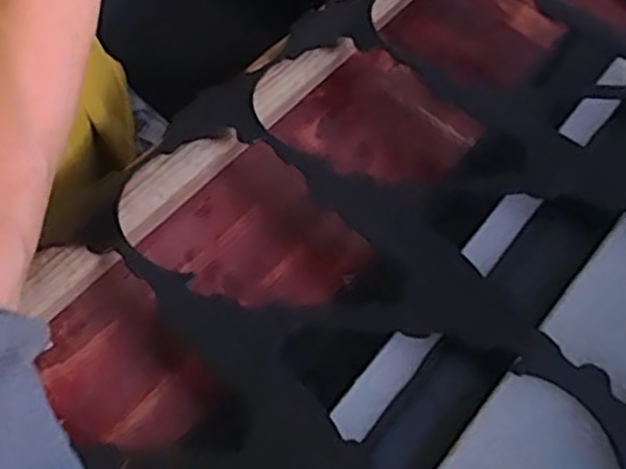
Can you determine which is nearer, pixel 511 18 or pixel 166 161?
pixel 166 161

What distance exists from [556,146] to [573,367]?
0.129m

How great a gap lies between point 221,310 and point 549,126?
8.39 inches

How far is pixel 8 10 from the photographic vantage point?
297 mm

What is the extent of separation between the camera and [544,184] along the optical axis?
0.409 m

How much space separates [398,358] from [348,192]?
9.1 centimetres

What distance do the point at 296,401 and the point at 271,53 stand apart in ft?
0.722

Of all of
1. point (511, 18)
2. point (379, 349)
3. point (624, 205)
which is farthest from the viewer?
point (511, 18)

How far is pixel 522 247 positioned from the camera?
39.0 cm

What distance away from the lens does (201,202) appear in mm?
430

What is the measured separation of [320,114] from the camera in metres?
0.479

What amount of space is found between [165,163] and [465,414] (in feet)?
0.661

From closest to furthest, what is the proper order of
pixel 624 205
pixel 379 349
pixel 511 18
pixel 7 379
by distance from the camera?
pixel 7 379, pixel 379 349, pixel 624 205, pixel 511 18

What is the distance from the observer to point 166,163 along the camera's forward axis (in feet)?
1.353

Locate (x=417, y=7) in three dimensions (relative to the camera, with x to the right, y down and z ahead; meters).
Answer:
(0.074, -0.165, 0.531)

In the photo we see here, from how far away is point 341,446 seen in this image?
1.091 feet

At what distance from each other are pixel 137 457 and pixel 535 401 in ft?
0.572

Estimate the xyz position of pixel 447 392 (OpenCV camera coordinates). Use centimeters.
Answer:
(5.8, 6.9, 35.1)

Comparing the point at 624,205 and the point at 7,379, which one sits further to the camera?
the point at 624,205

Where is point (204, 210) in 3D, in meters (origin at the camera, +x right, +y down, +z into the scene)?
(-0.064, -0.015, 0.429)

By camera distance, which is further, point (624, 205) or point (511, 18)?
point (511, 18)

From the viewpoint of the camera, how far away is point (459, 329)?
36.3 cm

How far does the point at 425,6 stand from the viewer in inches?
21.02
